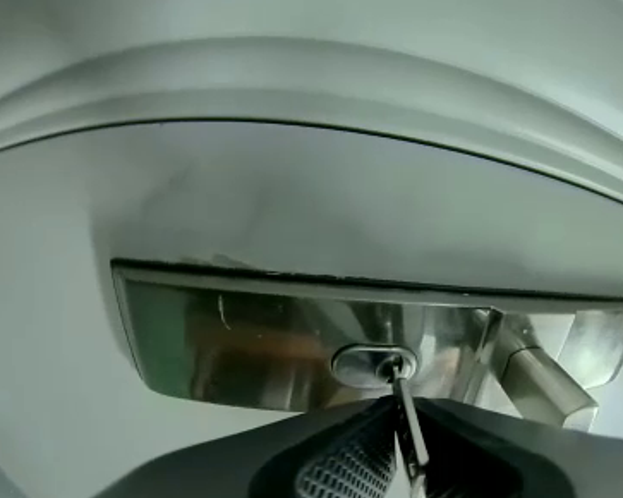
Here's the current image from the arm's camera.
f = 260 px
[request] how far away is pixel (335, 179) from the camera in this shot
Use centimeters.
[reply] Pixel (335, 179) sits about 9.9 cm away.
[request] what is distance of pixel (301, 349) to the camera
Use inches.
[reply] About 4.5 in from the camera.
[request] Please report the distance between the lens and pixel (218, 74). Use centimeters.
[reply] Estimated at 9.3 cm.
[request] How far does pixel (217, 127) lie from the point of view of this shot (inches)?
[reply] Roughly 3.9 in.
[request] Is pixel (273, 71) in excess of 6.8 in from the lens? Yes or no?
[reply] no
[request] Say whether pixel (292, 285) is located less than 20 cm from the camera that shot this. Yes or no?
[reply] yes
